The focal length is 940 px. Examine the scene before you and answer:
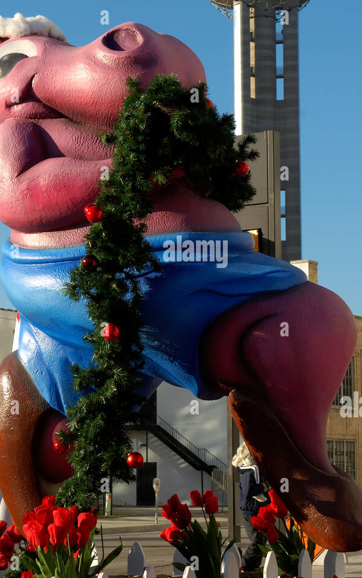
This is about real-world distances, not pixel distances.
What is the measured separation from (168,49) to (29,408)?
7.09ft

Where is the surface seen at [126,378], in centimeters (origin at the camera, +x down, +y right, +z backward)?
(45, -27, -473)

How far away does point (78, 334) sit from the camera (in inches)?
202

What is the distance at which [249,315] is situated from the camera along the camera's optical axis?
506 cm

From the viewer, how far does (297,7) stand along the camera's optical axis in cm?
6200

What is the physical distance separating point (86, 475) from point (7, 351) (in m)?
26.0

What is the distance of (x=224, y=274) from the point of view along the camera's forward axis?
506 centimetres

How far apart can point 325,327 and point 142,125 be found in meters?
1.47

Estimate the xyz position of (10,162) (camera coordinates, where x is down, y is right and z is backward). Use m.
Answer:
(-0.68, -0.92, -5.09)

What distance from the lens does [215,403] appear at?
34.3 metres

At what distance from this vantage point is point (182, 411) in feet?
112

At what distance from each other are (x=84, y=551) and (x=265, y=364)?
5.49ft

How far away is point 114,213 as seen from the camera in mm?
4791

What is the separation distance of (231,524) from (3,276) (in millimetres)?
5274

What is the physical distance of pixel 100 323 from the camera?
479 cm

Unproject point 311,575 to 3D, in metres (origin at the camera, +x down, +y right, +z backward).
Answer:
(1.52, 0.69, -5.00)

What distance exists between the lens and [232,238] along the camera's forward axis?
5.18 meters

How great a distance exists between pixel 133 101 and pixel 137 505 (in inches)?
1190
